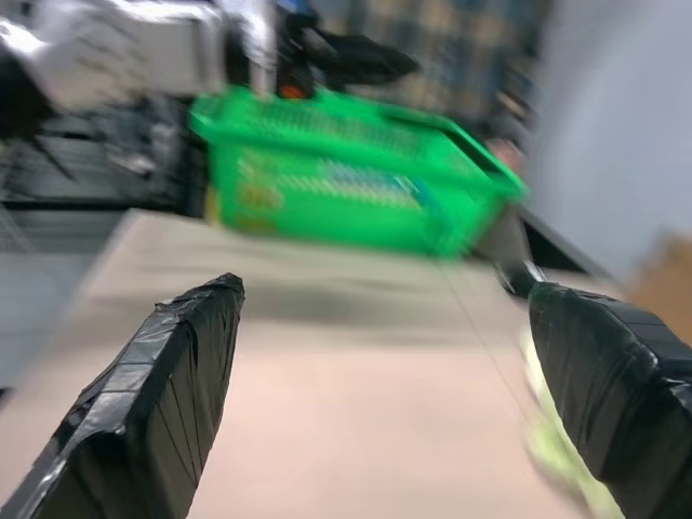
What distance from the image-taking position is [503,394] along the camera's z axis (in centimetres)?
37.1

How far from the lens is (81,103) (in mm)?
288

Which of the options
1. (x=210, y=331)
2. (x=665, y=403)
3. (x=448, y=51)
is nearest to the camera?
(x=665, y=403)

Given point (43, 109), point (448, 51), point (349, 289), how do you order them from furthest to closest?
1. point (448, 51)
2. point (349, 289)
3. point (43, 109)

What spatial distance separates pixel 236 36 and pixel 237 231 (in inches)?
9.53

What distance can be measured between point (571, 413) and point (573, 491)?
0.904 ft

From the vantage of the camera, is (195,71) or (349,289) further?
(349,289)

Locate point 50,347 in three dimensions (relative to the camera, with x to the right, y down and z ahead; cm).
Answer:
(-20.7, 6.0, 30.1)

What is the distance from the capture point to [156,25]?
28.0cm

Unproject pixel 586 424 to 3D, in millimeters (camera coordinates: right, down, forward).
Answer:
(45, 29, 77)

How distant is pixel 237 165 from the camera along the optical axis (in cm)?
48.0

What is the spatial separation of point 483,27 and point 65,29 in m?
0.793

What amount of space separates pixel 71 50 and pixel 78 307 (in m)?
0.190

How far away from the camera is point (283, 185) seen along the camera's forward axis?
50.2cm

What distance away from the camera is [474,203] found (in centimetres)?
54.2

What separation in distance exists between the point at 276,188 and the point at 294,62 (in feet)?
0.613

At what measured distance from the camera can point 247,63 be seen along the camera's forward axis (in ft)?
1.041

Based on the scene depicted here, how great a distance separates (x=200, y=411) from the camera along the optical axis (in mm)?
74

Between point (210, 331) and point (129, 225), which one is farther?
point (129, 225)

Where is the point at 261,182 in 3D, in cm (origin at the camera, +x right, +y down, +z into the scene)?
(-9.3, -9.4, 49.6)

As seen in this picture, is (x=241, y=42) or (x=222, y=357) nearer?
(x=222, y=357)

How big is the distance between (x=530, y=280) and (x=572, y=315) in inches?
18.11

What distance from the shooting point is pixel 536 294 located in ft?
0.333
